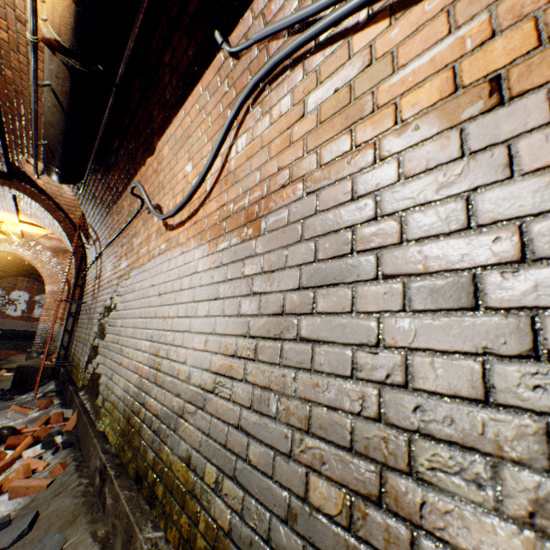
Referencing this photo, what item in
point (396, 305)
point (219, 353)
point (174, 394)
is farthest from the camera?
point (174, 394)

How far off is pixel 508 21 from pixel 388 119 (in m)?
0.31

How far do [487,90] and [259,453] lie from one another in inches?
50.1

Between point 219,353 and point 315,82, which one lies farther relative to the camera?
point 219,353

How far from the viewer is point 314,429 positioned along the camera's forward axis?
847 millimetres

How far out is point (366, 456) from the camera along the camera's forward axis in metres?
0.71

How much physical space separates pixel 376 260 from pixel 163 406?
1.64 metres

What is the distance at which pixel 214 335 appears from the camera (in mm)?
1436

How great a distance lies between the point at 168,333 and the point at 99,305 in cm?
340

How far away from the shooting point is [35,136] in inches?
110

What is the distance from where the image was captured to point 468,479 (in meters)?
0.54

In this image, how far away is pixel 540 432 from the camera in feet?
1.59

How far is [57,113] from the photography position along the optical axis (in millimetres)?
2555

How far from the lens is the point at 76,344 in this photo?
603 cm

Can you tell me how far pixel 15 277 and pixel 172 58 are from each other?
27641 mm

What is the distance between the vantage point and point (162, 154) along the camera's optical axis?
8.54ft

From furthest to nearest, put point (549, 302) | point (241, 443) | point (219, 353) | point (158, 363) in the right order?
point (158, 363)
point (219, 353)
point (241, 443)
point (549, 302)

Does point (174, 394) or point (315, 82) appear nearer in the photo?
point (315, 82)

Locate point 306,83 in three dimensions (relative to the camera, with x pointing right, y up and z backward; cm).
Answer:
(13, 82, -118)

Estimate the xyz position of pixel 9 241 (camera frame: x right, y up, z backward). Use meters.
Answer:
(-10.13, 1.26, -10.48)

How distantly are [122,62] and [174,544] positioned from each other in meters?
2.92

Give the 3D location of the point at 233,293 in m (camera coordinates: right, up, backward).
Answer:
(-0.21, -0.09, -1.37)

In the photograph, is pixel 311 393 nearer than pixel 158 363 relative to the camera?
Yes
